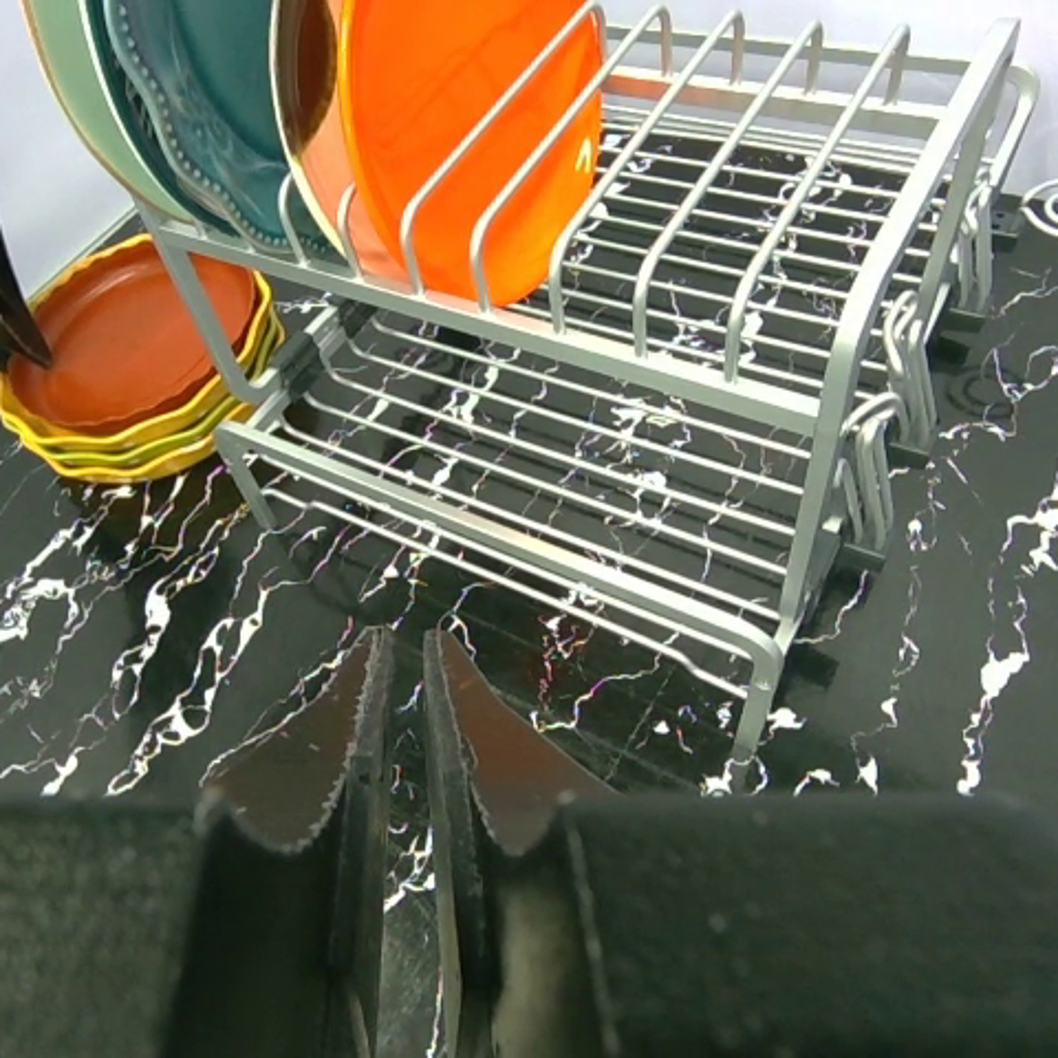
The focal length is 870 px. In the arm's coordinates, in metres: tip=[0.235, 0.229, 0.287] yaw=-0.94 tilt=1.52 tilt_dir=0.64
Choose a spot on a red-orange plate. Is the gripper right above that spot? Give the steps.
Red-orange plate: at (424, 65)
Going straight down, the gripper lands at: (554, 968)
Error right in the picture ≈ 0.005 m (as if seen from straight overhead; perspective puts the point's pixel left of the landing spot)
Error up in the picture ≈ 0.230 m
Picture right, in the arm's axes = (cos(yaw), sin(yaw)) = (cos(-0.94), sin(-0.94)) = (0.590, -0.808)
Picture up, in the arm's axes = (-sin(yaw), cos(yaw)) = (0.808, 0.590)
Move = error right × picture right + error up × picture up = 0.005 × (0.590, -0.808) + 0.230 × (0.808, 0.590) = (0.189, 0.132) m
New position = tip + move = (0.235, 0.229) + (0.189, 0.132) = (0.424, 0.361) m
Distance to move = √(0.189² + 0.132²) = 0.231 m
Lined up (within 0.02 m)? 0.231 ≥ 0.02, so no
